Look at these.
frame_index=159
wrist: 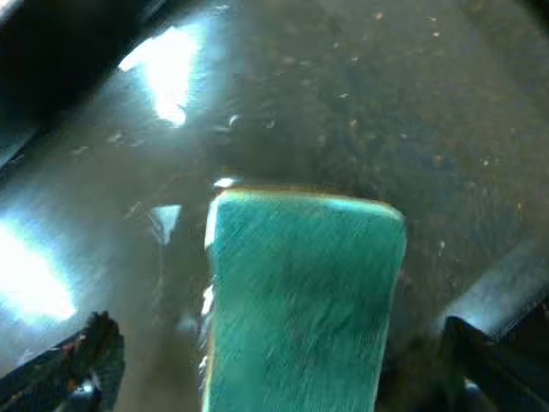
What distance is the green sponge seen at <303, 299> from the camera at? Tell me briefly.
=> About 10.5 centimeters.
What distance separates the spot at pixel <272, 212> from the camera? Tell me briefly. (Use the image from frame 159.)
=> Roughly 10.2 centimeters.
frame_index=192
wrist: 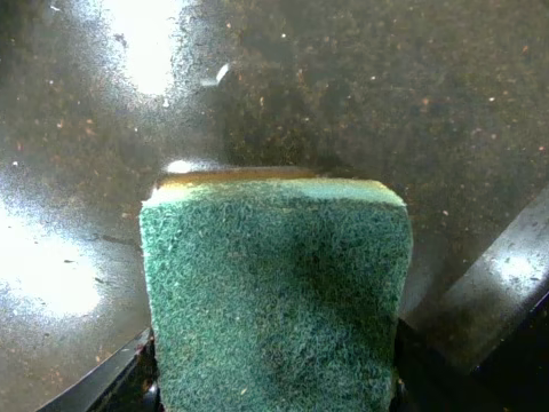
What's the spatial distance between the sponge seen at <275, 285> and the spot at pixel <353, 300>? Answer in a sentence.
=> It's about 1.7 centimeters.
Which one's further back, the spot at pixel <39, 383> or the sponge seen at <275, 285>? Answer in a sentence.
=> That would be the spot at pixel <39, 383>.
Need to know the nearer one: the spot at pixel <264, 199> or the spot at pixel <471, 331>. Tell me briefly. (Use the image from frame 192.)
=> The spot at pixel <264, 199>, I think.
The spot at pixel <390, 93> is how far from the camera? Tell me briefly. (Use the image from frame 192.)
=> Maybe 9.7 centimeters.
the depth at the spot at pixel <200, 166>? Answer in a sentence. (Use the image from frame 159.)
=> The camera is 12.7 centimeters from the spot at pixel <200, 166>.
